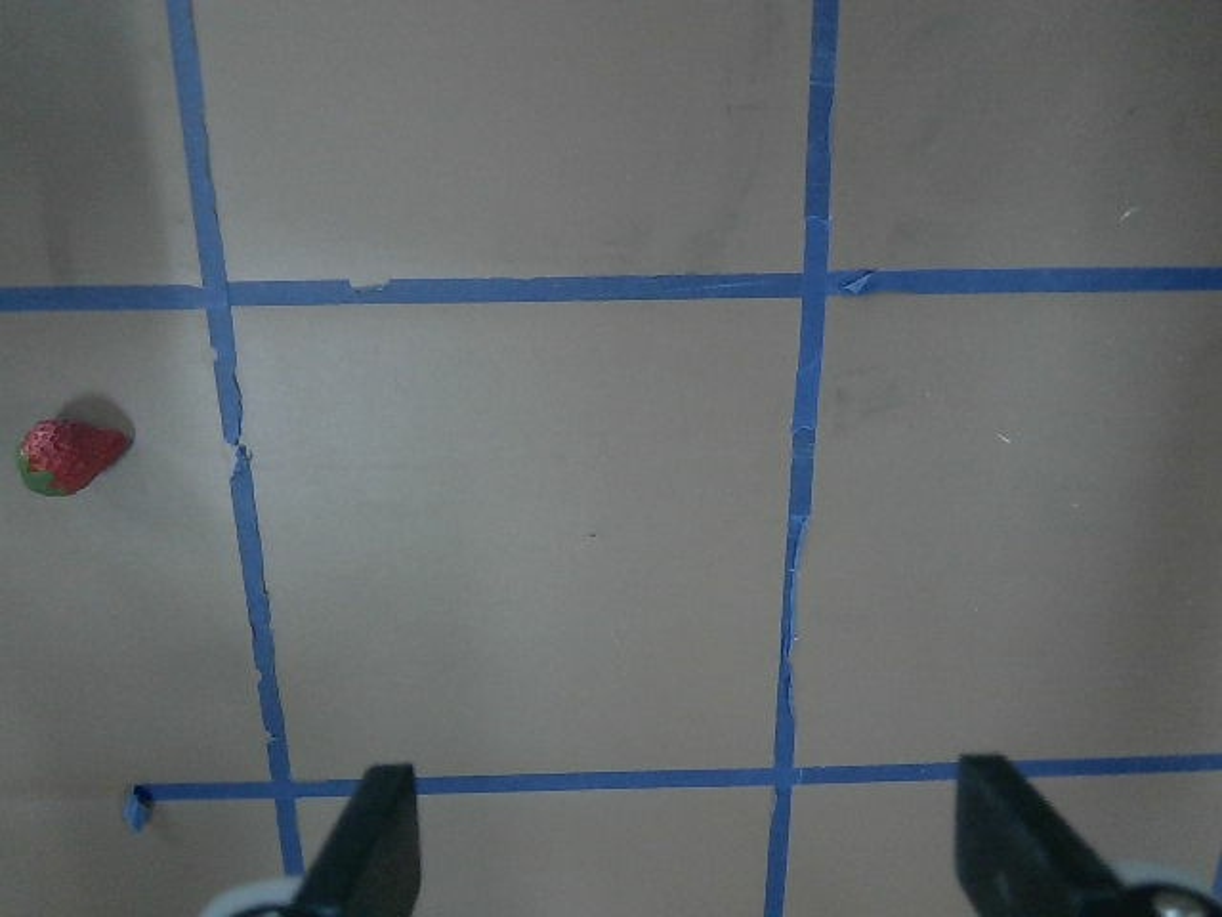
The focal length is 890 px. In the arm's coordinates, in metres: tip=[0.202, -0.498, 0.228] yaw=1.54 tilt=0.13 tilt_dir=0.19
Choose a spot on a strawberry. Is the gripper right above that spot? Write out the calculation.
Strawberry: at (65, 453)
Spot straight below the gripper: (629, 470)
Error right in the image ≈ -0.224 m
Error up in the image ≈ 0.021 m
Image right, in the arm's axes = (cos(yaw), sin(yaw)) = (cos(1.54), sin(1.54)) = (0.031, 1.000)
Image up, in the arm's axes = (-sin(yaw), cos(yaw)) = (-1.000, 0.031)
Move = error right × image right + error up × image up = -0.224 × (0.031, 1.000) + 0.021 × (-1.000, 0.031) = (-0.028, -0.223) m
New position = tip + move = (0.202, -0.498) + (-0.028, -0.223) = (0.174, -0.721) m
Distance to move = √((-0.028)² + (-0.223)²) = 0.225 m
Lined up (within 0.02 m)? 0.225 ≥ 0.02, so no
